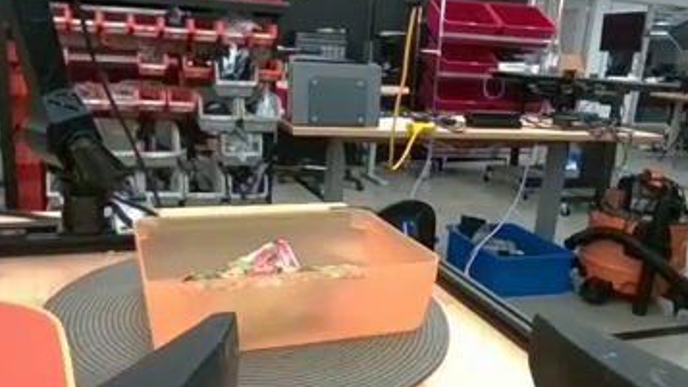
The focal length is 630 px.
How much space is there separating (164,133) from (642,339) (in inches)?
81.11

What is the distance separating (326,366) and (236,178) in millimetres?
2105

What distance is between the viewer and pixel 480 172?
16.447 ft

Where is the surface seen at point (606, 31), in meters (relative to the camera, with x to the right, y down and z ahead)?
(1.948, -1.200, 4.737)

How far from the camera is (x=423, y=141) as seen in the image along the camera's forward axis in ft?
8.429

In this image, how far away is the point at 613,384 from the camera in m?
0.080

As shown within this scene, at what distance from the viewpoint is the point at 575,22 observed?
5.494 metres

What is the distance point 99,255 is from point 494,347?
44.1cm

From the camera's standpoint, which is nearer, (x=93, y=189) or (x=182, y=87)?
(x=93, y=189)

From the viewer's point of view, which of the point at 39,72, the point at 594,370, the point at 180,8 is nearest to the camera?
the point at 594,370

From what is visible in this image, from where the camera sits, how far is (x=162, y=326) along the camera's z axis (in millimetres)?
464

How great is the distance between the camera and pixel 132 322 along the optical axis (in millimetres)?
534

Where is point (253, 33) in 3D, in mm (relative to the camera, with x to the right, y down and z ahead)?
(-333, -580, 2287)

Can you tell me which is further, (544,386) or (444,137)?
(444,137)

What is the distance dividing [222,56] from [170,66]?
19.7cm

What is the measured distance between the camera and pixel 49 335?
0.292 metres

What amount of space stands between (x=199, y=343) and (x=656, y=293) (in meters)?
3.094

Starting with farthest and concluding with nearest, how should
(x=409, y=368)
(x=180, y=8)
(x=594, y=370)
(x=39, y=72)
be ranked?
(x=180, y=8)
(x=39, y=72)
(x=409, y=368)
(x=594, y=370)

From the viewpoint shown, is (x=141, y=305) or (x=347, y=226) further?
(x=347, y=226)

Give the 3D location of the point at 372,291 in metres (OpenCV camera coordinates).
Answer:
(0.024, 0.083, 0.518)

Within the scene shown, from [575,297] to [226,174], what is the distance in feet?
5.562

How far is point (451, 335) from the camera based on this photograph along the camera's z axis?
1.824 feet

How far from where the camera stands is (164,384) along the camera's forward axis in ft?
0.240
